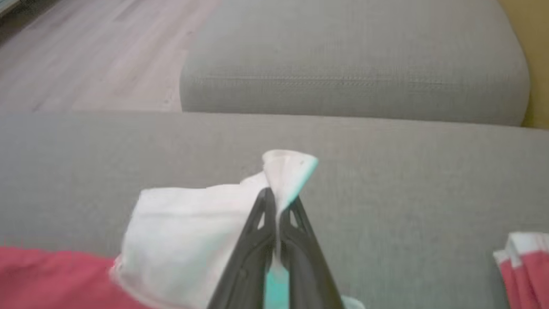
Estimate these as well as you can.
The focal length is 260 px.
Q: Calculate the distance from pixel (432, 98) to the pale wood-grain floor at pixel (95, 59). Round it.
A: 58 inches.
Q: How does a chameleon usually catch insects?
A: It shoots out its long, sticky tongue to grab them.
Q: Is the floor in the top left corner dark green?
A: No, it's pale and greyish
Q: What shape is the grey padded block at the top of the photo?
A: Roughly rectangular with rounded corners
Q: Which sits closer to the camera, the pale wood-grain floor at pixel (95, 59) or pixel (437, 25), in this frame?
A: Pixel (437, 25).
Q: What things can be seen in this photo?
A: Grey padded surfaces, white and red fabric-like items, a black gripper, a pale floor
